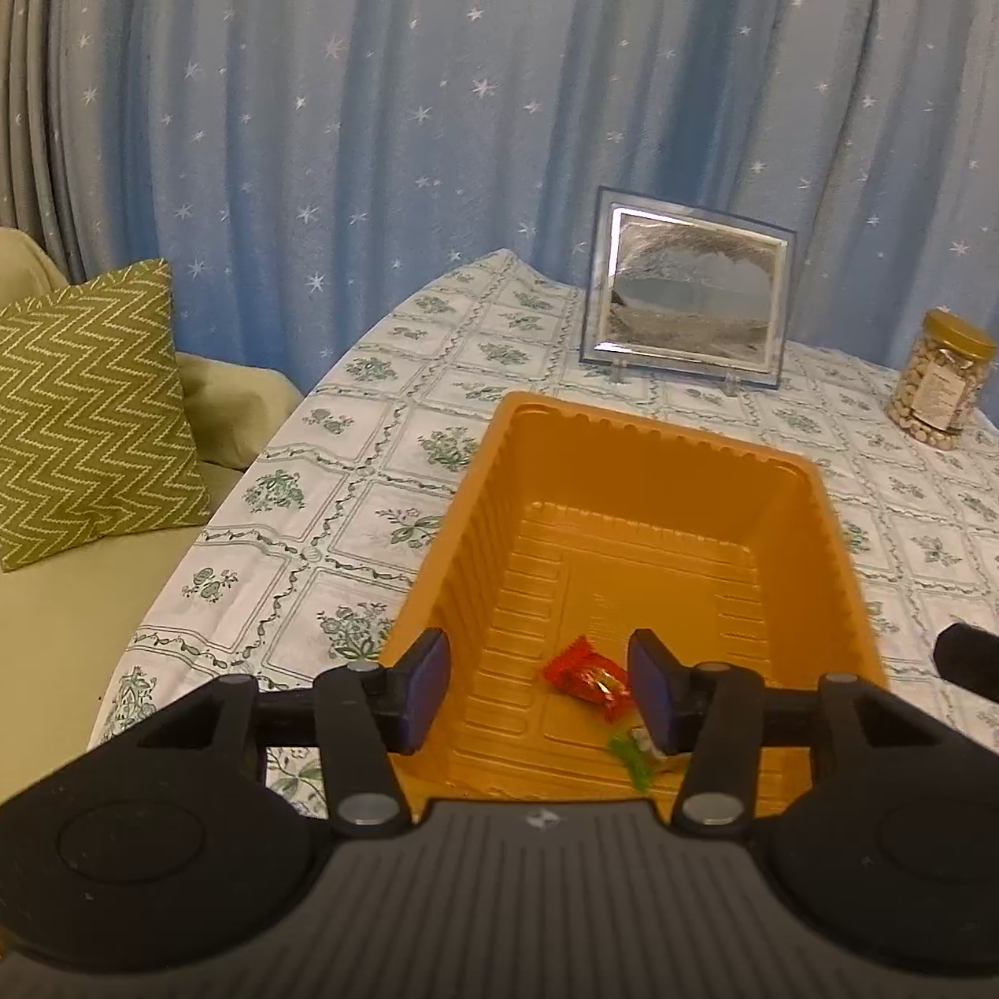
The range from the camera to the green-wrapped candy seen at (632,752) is 24.5 cm.
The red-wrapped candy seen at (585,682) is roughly 2.5 cm across.
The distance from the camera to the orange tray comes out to 36.7 cm.
